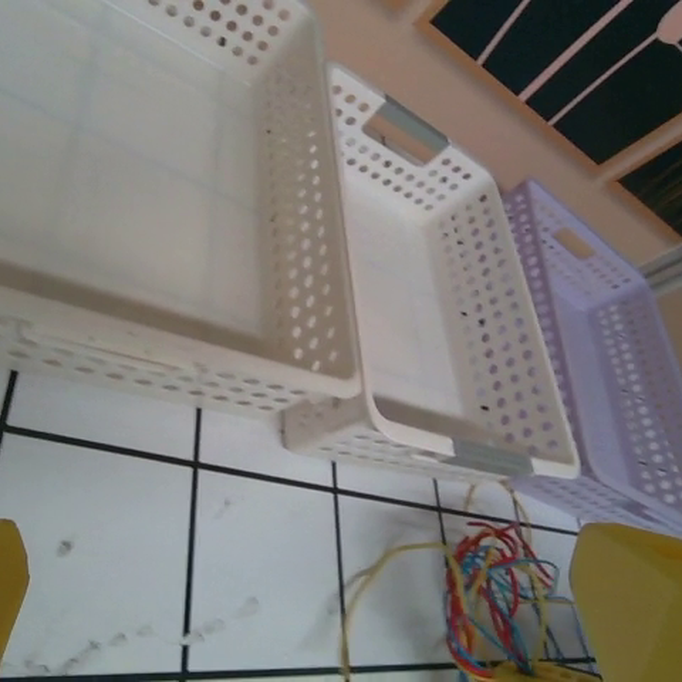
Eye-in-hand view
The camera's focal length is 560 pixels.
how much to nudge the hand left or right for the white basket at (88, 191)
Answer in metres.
Around 0.123 m to the left.

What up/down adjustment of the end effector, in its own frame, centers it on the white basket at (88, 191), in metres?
0.006 m up.

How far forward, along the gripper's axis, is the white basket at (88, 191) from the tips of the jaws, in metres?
Estimated 0.270 m.

